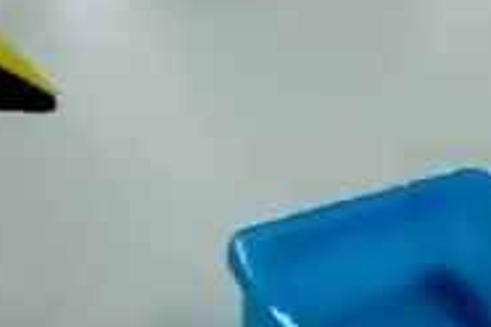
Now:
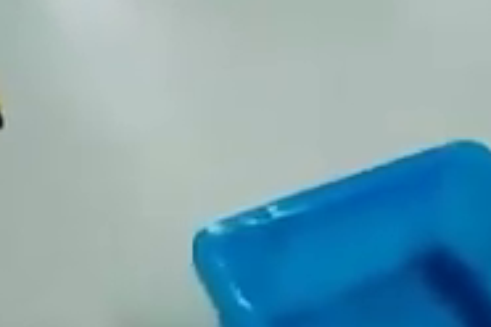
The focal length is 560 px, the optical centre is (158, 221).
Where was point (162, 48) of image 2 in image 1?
[182, 69]
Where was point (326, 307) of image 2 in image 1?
[339, 318]
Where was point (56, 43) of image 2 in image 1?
[78, 57]
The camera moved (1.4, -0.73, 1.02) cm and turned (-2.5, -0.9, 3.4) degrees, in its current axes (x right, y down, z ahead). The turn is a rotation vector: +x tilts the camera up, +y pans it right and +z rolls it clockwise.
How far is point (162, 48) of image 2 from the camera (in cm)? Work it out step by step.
In image 1: (182, 69)
Lens distortion: too large to triangulate
Estimated depth ≈ 38.4 cm
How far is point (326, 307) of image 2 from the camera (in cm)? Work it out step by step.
In image 1: (339, 318)
Lens distortion: too large to triangulate
Estimated depth ≈ 20.3 cm
